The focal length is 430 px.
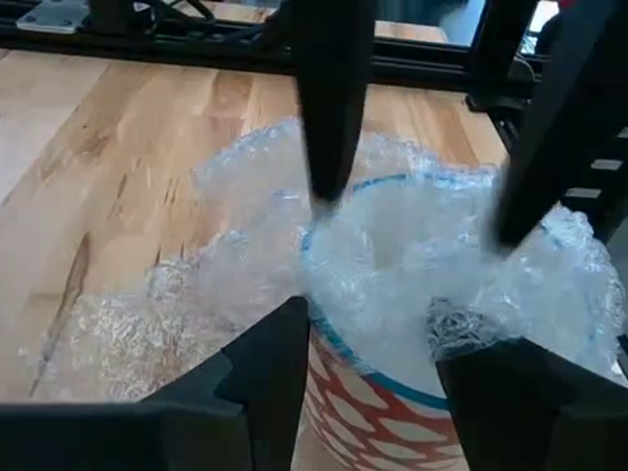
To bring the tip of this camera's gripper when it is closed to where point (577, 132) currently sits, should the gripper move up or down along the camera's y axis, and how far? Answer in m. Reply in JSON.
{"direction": "up", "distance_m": 0.036}

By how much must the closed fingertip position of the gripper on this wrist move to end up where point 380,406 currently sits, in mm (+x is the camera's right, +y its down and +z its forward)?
(0, 19, -12)

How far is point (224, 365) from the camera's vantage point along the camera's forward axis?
0.07 m

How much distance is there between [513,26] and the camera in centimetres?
37.1

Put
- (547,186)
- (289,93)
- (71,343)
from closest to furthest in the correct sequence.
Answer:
(547,186)
(71,343)
(289,93)

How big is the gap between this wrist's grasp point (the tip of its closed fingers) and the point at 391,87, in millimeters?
321

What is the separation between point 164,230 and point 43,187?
8.1cm

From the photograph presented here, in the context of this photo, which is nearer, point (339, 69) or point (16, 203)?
point (339, 69)

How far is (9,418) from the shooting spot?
1.36 inches

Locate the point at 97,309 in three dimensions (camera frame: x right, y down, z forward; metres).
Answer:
(-0.099, 0.034, 0.198)

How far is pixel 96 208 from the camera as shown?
24.1 cm

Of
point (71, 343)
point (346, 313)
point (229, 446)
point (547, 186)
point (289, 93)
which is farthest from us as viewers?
point (289, 93)

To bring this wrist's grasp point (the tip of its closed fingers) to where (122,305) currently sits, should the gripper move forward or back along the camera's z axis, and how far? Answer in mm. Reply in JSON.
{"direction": "forward", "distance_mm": 91}

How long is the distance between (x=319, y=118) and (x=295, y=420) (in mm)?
59

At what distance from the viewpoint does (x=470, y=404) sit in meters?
0.08

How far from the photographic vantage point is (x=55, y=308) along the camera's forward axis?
19.7cm

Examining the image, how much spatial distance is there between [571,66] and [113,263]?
0.21m

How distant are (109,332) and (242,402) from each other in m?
0.16

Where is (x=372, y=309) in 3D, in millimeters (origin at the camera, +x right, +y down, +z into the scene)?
(14, 17, 97)

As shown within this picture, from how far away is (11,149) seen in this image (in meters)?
0.27

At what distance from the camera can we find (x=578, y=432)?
5.0 cm

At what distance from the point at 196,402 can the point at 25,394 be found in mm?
156

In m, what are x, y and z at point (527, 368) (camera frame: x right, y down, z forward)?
(0.034, 0.021, 0.064)

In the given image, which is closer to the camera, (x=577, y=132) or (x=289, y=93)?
(x=577, y=132)

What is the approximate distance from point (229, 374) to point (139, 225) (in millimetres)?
190

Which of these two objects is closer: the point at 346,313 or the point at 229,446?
the point at 229,446

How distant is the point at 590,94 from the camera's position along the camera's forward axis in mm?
59
